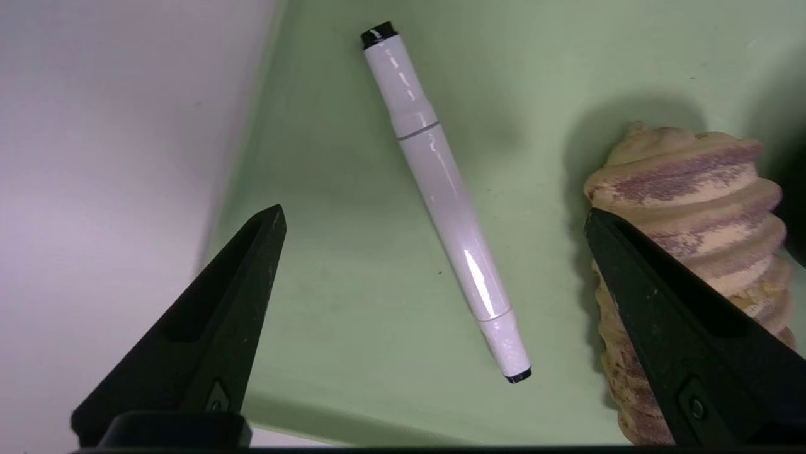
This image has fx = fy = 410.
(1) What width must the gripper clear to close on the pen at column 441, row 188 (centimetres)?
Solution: 1.7 centimetres
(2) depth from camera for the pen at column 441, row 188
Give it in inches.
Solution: 6.1 inches
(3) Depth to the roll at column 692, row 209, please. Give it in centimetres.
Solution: 13.3 centimetres
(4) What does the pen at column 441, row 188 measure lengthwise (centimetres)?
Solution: 15.2 centimetres
